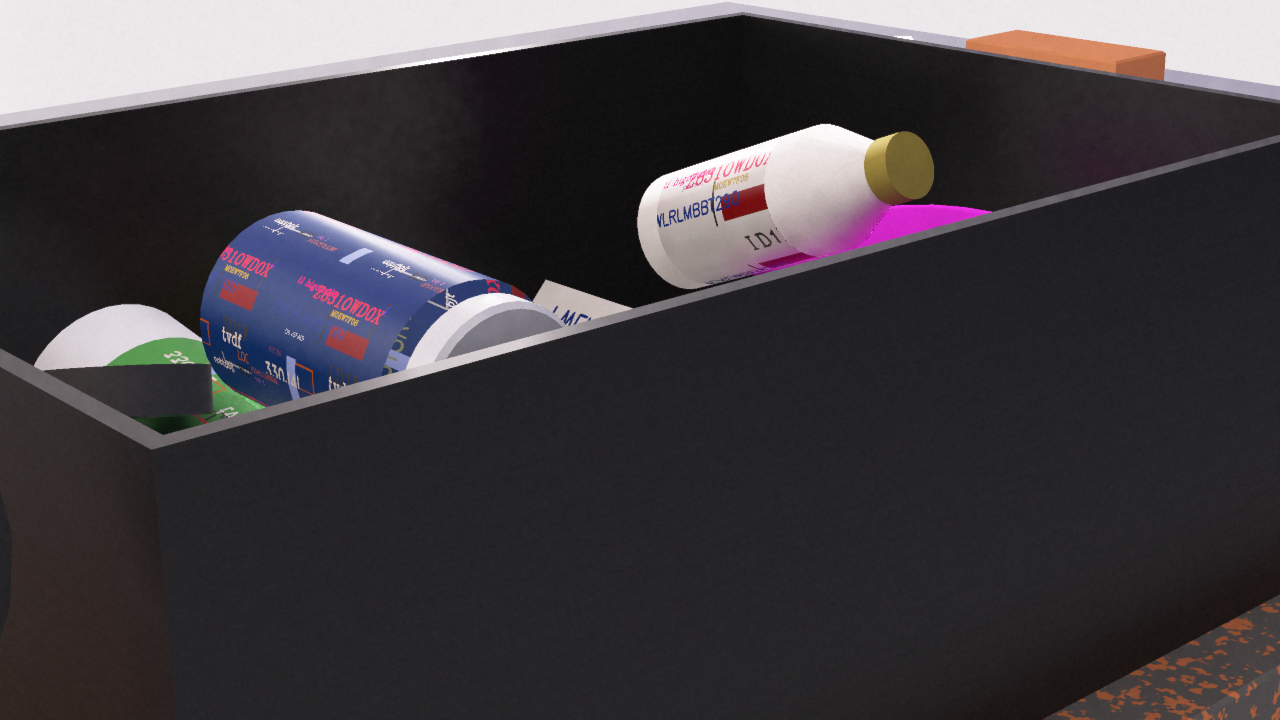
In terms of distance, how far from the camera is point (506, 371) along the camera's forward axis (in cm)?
59.1

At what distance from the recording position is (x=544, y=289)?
3.424 feet

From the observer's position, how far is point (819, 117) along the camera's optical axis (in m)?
1.14

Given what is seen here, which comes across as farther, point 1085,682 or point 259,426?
point 1085,682

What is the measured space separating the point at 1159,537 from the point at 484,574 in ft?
1.20

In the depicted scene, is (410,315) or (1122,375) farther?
(1122,375)

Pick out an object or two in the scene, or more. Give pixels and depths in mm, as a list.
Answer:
- bottle [778,203]: 900 mm

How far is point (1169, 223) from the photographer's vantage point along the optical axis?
0.80m

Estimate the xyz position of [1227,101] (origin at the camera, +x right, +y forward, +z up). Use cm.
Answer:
(27.3, 93.9, 12.0)

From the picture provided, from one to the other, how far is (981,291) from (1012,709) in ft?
0.61

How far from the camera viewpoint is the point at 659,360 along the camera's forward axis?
632 millimetres

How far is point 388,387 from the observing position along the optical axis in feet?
1.85

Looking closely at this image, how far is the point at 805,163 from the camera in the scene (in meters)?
0.89

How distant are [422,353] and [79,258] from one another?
14.05 inches

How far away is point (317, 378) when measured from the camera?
657 millimetres

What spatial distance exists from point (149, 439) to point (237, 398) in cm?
30.0

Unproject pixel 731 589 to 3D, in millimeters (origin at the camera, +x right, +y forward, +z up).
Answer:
(31, 681, -77)

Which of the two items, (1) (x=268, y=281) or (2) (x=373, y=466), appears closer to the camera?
(2) (x=373, y=466)
